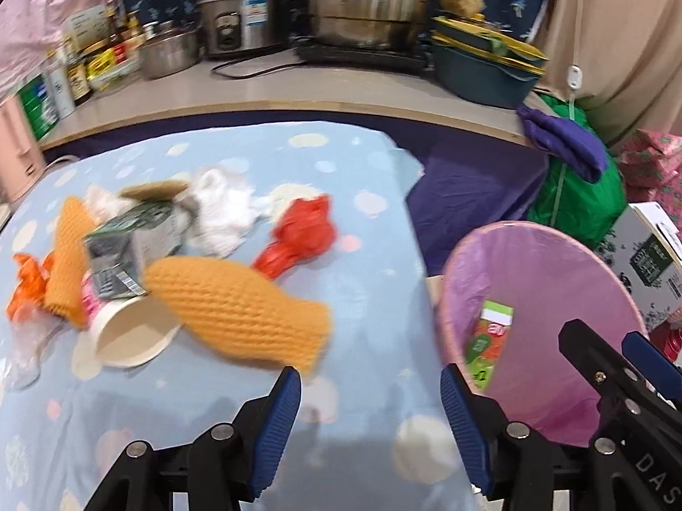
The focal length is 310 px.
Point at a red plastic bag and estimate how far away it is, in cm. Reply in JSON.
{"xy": [302, 238], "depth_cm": 24.1}
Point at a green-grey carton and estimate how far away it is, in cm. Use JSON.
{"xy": [120, 253], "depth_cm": 15.2}
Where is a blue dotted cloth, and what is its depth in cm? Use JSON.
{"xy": [347, 173], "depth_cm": 34.9}
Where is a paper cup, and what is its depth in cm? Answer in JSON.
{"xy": [130, 336], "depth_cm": 17.9}
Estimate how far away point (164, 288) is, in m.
0.162
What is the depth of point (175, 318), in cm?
21.4
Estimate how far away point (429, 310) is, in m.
0.260
